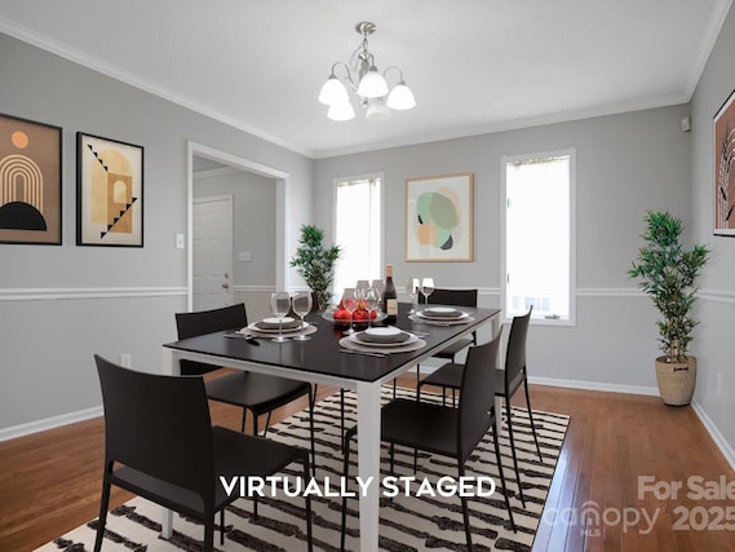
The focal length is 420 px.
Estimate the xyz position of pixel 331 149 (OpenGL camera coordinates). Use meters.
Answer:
(-0.45, 1.56, -5.17)

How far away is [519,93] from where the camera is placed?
11.7 ft

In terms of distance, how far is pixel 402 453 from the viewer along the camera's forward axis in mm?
2433

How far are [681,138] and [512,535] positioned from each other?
141 inches

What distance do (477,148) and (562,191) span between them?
0.96 metres

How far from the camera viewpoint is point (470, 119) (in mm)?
4173

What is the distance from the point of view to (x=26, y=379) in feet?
8.65

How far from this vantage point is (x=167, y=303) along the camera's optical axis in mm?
3495

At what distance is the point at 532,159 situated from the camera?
4164 mm

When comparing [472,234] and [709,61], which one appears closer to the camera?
[709,61]

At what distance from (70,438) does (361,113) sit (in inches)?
136

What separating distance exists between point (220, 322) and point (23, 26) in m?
2.26

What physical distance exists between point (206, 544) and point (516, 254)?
3850mm

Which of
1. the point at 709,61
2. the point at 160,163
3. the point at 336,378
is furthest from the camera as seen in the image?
the point at 160,163

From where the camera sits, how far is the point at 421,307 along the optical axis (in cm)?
263

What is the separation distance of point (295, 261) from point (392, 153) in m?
1.68

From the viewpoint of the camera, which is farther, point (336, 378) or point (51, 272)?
point (51, 272)

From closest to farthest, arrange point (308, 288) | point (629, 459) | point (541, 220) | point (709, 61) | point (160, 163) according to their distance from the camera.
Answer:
point (629, 459) → point (709, 61) → point (160, 163) → point (541, 220) → point (308, 288)

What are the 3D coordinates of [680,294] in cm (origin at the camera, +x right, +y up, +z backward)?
(236, -14, -323)

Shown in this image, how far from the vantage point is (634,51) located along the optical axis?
2883 mm

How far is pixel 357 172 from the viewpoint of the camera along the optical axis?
507cm

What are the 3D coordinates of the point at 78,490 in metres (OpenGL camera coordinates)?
(-1.40, -1.04, -2.00)

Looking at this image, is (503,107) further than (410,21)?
Yes
